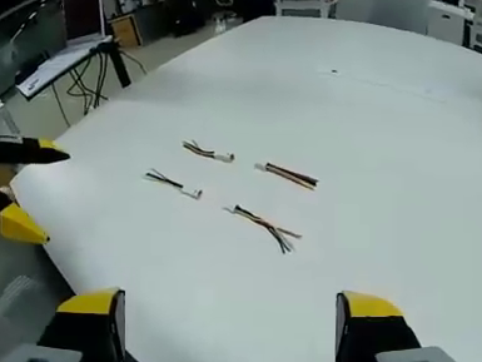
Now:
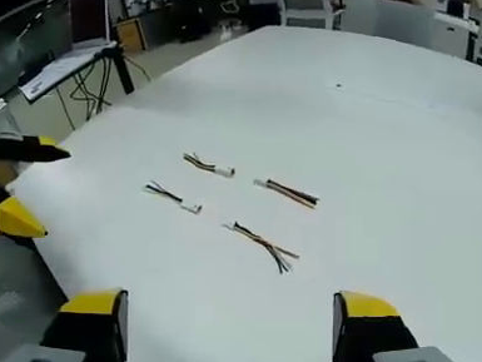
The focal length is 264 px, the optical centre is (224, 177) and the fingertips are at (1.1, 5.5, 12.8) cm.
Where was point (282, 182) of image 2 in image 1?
[281, 165]
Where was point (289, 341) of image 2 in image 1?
[293, 323]
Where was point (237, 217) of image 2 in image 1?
[238, 201]
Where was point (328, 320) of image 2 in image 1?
[331, 317]
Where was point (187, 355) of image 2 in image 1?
[190, 344]
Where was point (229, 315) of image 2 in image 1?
[232, 297]
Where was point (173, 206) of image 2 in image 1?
[173, 192]
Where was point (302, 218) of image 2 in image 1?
[302, 199]
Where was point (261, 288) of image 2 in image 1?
[263, 270]
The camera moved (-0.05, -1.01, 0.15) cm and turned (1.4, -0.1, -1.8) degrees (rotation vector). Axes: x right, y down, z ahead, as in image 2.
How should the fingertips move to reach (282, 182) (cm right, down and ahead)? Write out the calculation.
In image 1: (281, 165)
Lens distortion: small
With the camera's turn undone = (281, 165) rotated by (-1.4, 0.1, 1.8) degrees = (282, 173)
Shift in y = 173 − 182 = -9 px, too small to triangulate
Depth ≈ 32.4 cm
Right of the camera ≈ 7.3 cm
Down from the camera ≈ 0.6 cm
Offset = (right, down, depth) − fingertips = (7.3, 0.6, 32.4) − (1.1, 5.5, 12.8) = (6.2, -4.9, 19.6) cm
Is that point where the fingertips would close? no
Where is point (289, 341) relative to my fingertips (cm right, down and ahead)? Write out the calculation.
In image 1: (293, 323)
Lens distortion: too large to triangulate
Depth ≈ 18.5 cm
Right of the camera ≈ 5.5 cm
Down from the camera ≈ 13.7 cm
Offset = (right, down, depth) − fingertips = (5.5, 13.7, 18.5) − (1.1, 5.5, 12.8) = (4.4, 8.2, 5.7) cm
Is that point where the fingertips would close? no
